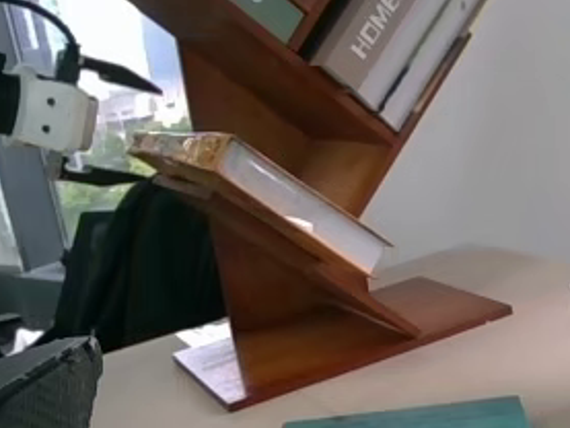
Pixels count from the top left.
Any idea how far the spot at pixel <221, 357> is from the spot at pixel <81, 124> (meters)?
Around 0.249 m
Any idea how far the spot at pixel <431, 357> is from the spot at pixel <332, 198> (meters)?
Around 0.165 m
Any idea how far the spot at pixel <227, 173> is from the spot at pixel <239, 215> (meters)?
Around 0.113 m
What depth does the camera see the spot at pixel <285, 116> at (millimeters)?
Around 819 mm
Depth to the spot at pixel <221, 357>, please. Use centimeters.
Around 76.1 cm
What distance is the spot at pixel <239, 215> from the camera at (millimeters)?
Around 664 mm
